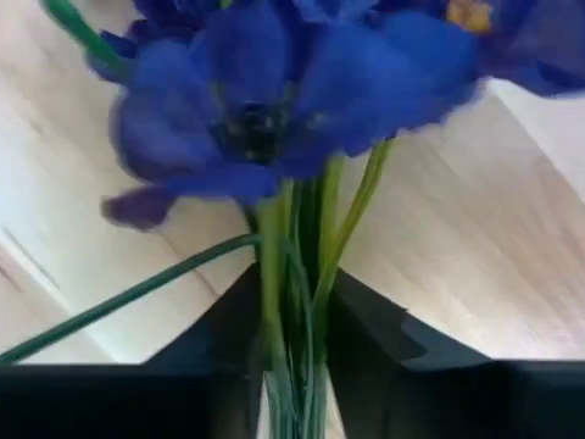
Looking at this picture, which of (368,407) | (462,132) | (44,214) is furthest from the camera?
(44,214)

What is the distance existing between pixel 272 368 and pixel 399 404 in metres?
0.05

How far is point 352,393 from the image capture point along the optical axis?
0.08 m

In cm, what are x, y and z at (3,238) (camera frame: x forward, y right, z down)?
(12.0, -9.3, 0.6)

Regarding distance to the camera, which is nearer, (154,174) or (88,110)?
(154,174)

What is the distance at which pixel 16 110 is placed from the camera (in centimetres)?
10.8

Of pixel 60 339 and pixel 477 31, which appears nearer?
pixel 477 31

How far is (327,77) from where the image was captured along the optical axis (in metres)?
0.08

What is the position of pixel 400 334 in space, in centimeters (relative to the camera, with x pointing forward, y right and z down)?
(6.9, 1.8, 1.9)

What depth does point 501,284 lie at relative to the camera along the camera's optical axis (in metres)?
0.10

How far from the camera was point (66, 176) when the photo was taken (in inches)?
4.39

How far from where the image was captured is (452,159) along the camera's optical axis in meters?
0.10

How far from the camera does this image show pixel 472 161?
0.10m

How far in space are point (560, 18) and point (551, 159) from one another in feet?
0.10

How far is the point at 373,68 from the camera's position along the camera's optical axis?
0.246 feet

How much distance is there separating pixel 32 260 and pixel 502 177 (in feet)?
0.45

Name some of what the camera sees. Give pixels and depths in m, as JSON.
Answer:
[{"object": "pale wooden worktop", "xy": [9, 209], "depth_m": 0.117}]

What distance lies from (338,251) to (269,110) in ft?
0.13
